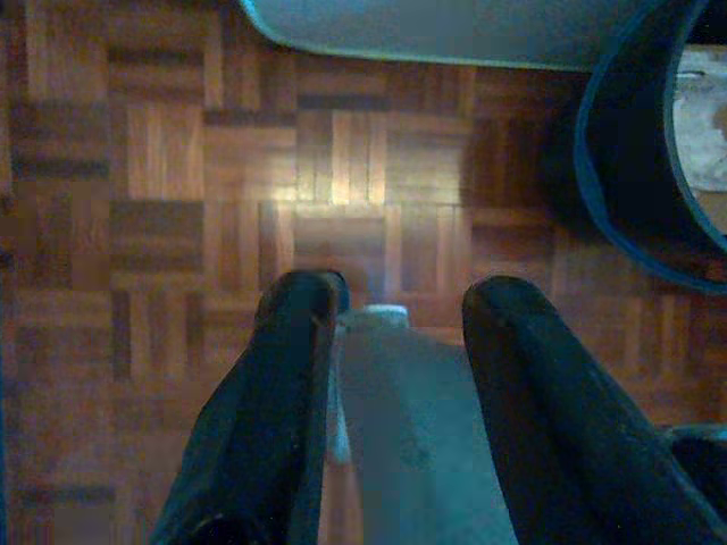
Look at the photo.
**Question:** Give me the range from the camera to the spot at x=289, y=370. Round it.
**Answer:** Approximately 6 centimeters

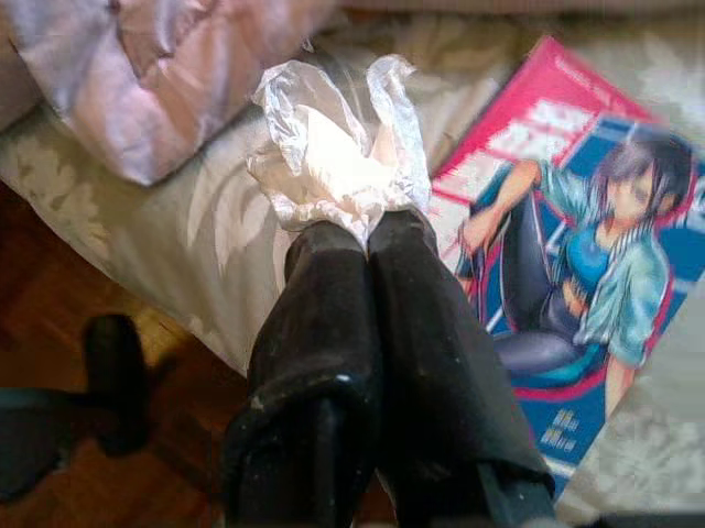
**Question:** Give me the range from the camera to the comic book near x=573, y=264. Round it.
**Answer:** Approximately 21 centimeters

